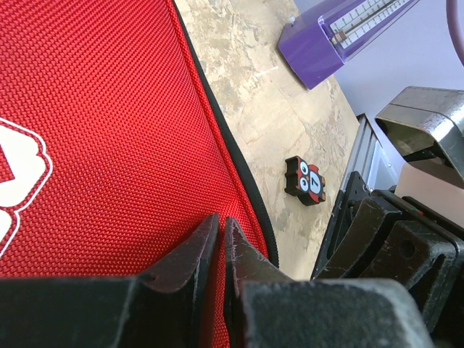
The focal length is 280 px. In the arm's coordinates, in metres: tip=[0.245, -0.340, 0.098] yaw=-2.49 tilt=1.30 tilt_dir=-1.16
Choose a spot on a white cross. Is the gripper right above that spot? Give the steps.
White cross: at (21, 167)
Where the gripper would land: (221, 223)
Offset right in the picture ≈ -0.088 m
Offset up in the picture ≈ 0.005 m
Picture right, in the arm's axes = (cos(yaw), sin(yaw)) = (cos(-2.49), sin(-2.49)) = (-0.795, -0.606)
Picture up, in the arm's axes = (-sin(yaw), cos(yaw)) = (0.606, -0.795)
Move = offset right * picture right + offset up * picture up = -0.088 * (-0.795, -0.606) + 0.005 * (0.606, -0.795) = (0.073, 0.049) m
Goal = tip + move = (0.245, -0.340) + (0.073, 0.049) = (0.318, -0.291) m
Distance to move = sqrt(0.073^2 + 0.049^2) = 0.088 m
Lined up (within 0.02 m)? 0.088 >= 0.02, so no
